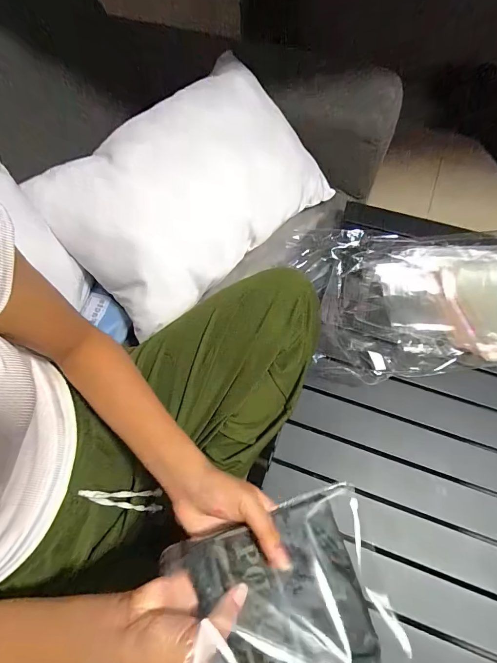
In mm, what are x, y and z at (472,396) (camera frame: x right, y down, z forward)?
(339, 99, 516)

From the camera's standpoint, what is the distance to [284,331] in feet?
1.433

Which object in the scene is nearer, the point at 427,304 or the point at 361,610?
the point at 361,610

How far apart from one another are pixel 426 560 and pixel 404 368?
244 millimetres

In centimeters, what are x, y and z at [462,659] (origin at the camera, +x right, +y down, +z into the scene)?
(24.1, 37.0, 38.2)

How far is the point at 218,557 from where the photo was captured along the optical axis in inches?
10.71

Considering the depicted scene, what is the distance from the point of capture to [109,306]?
0.587 metres

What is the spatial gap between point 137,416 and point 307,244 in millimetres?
411

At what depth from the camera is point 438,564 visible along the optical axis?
0.412 meters

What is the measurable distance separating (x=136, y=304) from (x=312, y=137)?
0.491 metres

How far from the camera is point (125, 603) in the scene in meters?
0.267

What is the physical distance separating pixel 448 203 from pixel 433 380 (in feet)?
4.980

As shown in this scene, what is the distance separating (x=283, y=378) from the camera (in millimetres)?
455

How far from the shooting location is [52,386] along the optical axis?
0.381 metres

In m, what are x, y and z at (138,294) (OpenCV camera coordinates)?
(-0.165, -0.055, 0.508)

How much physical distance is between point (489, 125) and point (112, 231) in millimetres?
1619

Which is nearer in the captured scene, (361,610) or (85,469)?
(361,610)

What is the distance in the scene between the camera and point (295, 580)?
274mm

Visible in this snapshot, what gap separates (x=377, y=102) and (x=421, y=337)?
0.395 metres

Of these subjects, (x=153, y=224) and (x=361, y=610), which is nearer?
(x=361, y=610)

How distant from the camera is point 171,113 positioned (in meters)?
0.538

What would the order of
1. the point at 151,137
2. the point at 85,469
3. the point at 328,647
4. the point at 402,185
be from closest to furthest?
the point at 328,647, the point at 85,469, the point at 151,137, the point at 402,185

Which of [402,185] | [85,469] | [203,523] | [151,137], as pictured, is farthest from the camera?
[402,185]
